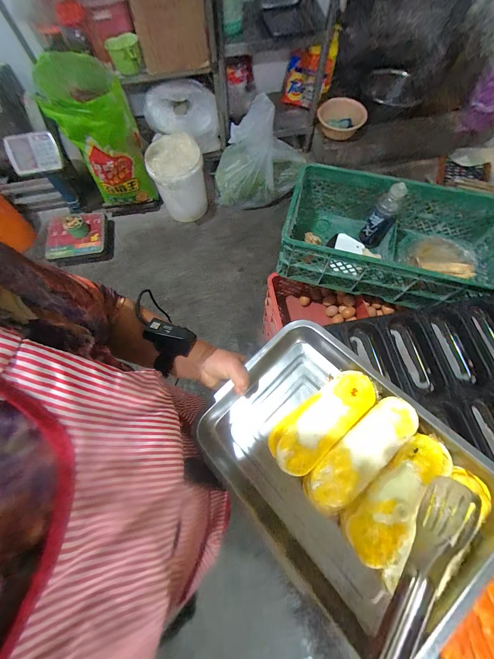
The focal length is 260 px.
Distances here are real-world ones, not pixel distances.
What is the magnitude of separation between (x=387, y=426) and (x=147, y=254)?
1.534 meters

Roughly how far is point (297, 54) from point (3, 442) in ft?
7.153

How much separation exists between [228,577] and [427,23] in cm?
332.5

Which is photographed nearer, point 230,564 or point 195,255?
point 230,564

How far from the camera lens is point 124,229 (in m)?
1.684

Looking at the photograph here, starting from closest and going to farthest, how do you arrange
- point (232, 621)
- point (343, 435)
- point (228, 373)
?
point (343, 435)
point (228, 373)
point (232, 621)

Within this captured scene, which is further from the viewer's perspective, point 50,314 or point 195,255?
point 195,255

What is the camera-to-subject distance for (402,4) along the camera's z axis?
1579 mm

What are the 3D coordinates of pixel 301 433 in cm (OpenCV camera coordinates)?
(7.0, 13.2, 33.3)

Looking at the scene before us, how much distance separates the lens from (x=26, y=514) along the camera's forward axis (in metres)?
0.161

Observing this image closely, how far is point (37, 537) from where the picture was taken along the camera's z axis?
164 millimetres

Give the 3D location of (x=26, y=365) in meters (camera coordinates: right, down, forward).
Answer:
(-0.147, 0.024, 0.173)

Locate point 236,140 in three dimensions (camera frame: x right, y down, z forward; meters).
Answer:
(-0.060, -1.050, 1.445)

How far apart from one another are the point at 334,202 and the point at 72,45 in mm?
1259

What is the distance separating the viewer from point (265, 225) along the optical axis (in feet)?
5.466

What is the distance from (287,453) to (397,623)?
6.45 inches

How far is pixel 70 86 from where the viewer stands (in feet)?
3.753

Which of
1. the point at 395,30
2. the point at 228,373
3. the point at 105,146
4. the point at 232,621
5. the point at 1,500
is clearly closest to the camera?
the point at 1,500

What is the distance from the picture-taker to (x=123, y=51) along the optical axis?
1.105 m

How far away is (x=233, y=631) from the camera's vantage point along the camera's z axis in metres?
0.986

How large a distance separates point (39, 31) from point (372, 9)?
1.867 metres

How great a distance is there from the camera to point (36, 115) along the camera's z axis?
1319 millimetres

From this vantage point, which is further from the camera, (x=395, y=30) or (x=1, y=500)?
(x=395, y=30)
